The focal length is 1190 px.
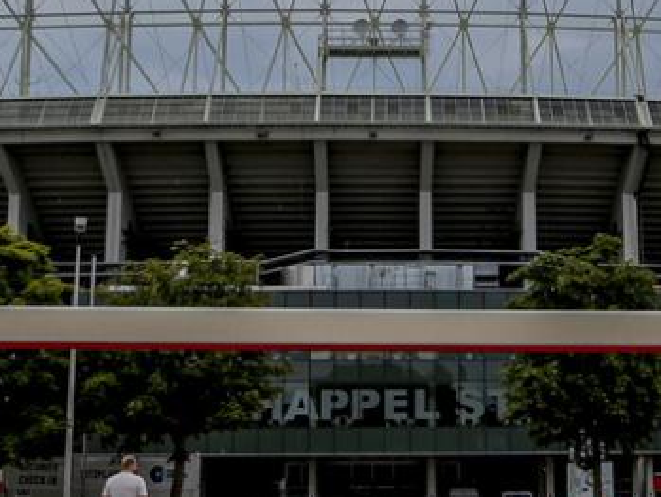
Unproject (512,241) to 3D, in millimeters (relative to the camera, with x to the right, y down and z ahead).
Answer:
(8575, -269, 56707)

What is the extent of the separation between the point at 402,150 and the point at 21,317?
50.0m

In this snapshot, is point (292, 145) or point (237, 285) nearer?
point (237, 285)

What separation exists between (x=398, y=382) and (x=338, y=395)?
7.67 ft

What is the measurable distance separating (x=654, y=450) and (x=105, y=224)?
86.8 feet

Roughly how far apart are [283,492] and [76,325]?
44340 millimetres

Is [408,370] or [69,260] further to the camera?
[69,260]

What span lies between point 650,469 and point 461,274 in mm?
11893

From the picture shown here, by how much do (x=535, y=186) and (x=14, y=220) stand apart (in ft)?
76.2

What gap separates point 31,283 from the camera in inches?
1196

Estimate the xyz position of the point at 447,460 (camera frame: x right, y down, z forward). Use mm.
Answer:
(4671, 8425, 47184)

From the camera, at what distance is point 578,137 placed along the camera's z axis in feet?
168

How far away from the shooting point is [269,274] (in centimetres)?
4854

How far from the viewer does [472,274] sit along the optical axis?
43.8m

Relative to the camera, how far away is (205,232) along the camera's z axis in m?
56.8

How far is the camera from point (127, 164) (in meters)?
53.6

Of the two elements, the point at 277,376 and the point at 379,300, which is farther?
the point at 379,300

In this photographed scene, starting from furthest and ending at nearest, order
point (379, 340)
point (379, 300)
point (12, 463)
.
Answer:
point (379, 300) → point (12, 463) → point (379, 340)

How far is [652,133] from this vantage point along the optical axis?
5178 cm

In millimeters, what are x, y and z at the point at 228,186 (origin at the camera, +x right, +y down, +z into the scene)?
(-4718, -2791, 55214)

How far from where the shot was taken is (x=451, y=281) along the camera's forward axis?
4350 cm

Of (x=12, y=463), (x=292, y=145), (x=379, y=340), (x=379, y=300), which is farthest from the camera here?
(x=292, y=145)

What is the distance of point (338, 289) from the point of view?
43946 mm
